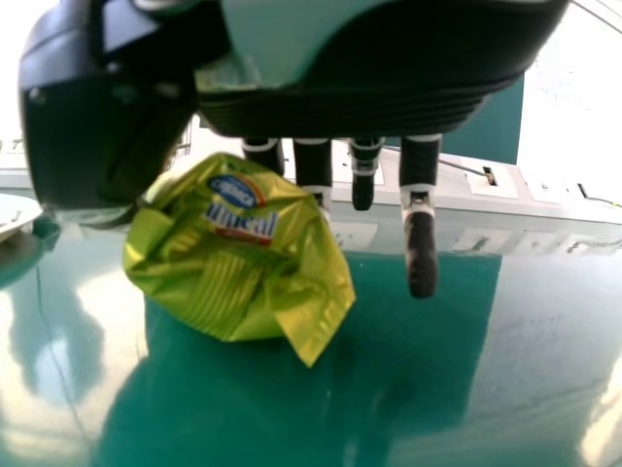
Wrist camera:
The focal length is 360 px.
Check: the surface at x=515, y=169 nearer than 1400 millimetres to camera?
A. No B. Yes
B.
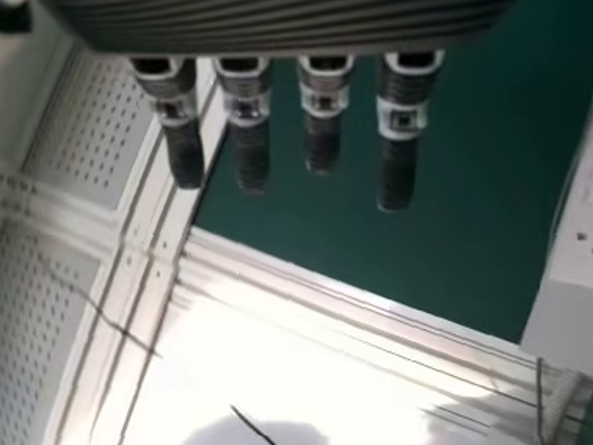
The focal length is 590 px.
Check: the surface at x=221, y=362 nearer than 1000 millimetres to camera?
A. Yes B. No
A.
